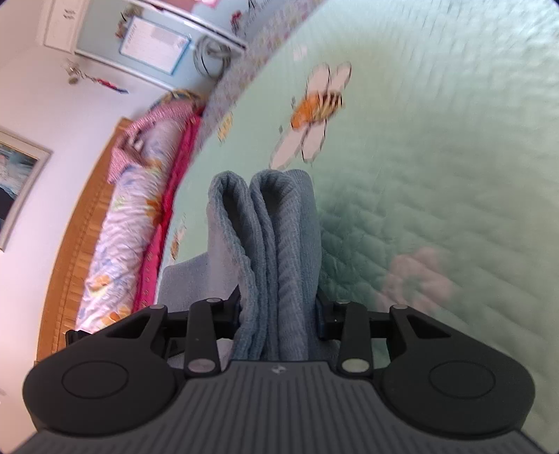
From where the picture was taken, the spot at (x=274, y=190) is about 138mm away.
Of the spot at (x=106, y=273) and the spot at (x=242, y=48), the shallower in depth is the spot at (x=106, y=273).
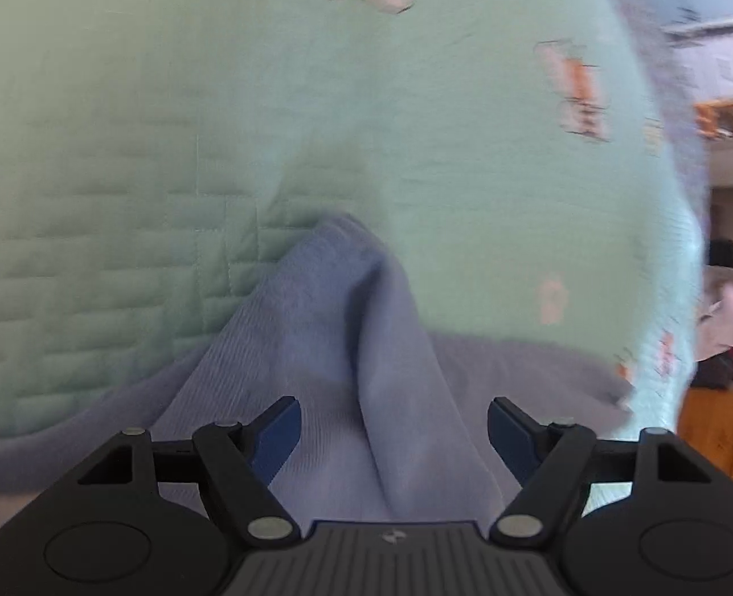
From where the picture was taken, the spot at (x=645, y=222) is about 549mm away.
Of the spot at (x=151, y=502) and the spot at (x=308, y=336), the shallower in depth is the spot at (x=151, y=502).
